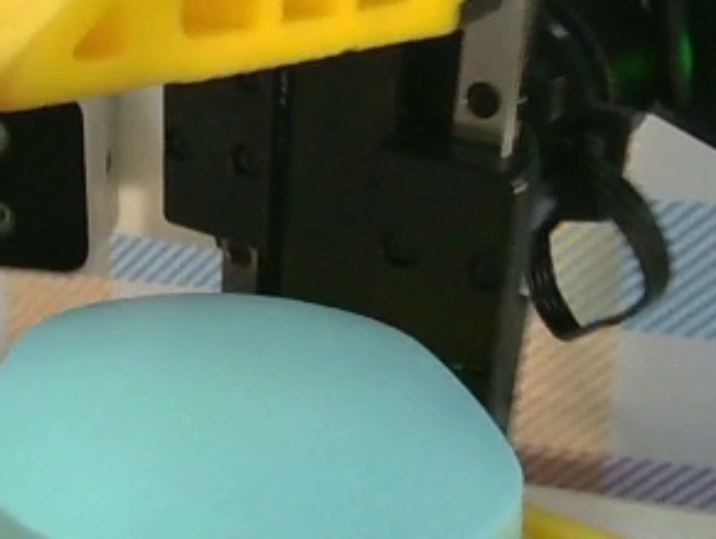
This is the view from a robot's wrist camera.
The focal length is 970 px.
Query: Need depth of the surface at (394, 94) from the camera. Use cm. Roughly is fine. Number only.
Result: 15
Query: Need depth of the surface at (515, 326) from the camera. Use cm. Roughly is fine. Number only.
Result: 16
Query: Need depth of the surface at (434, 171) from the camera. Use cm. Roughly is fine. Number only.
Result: 15
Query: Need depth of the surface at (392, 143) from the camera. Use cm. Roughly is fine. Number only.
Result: 16
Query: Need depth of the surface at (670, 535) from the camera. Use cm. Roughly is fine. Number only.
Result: 57
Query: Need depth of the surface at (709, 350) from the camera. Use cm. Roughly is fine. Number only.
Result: 65
